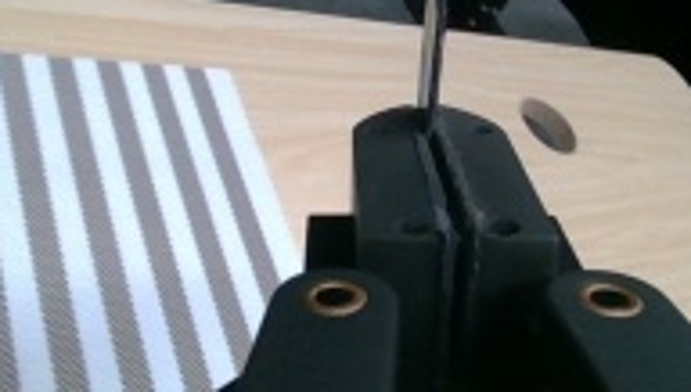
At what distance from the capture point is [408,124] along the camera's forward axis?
0.370 feet

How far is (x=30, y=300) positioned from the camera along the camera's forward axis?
0.943ft

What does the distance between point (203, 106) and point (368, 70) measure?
12.6 cm

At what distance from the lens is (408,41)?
516mm

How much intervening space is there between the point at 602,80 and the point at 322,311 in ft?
2.00

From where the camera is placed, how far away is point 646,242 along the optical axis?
1.707 feet

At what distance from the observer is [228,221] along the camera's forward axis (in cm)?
35.3

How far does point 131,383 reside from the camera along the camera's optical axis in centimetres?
29.0

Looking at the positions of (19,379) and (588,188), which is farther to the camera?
(588,188)

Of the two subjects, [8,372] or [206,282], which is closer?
[8,372]

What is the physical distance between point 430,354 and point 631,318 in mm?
22

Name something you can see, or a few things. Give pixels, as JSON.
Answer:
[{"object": "stem", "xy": [437, 37]}]

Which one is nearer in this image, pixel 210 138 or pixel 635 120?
pixel 210 138

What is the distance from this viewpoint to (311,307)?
7.0 centimetres

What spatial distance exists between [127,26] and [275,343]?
355mm

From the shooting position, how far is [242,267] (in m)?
0.34

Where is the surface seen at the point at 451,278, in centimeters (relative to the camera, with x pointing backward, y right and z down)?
(-8.2, 1.1, 0.8)

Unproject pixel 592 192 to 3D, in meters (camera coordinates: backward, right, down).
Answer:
(-0.523, 0.165, -0.003)
